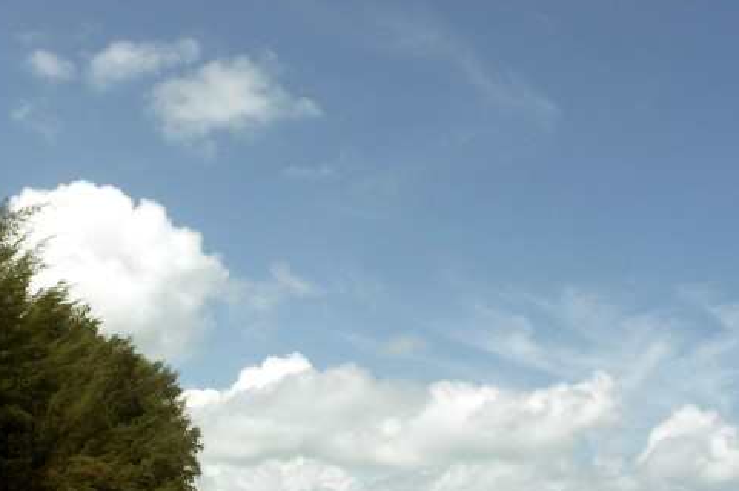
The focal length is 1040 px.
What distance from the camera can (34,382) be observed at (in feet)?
118

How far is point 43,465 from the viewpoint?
38.2 meters

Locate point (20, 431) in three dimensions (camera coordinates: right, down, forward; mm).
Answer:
(-12278, 6582, 35625)

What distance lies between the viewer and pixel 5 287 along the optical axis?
31.5 m

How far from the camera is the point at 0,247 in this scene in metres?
32.3

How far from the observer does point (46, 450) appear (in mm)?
38307

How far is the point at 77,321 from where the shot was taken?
1895 inches

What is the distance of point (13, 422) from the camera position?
114 feet

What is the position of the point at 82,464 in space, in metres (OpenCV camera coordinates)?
(-11.77, 8.98, 41.54)

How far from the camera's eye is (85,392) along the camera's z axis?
142 ft

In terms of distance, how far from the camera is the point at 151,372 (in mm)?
64399
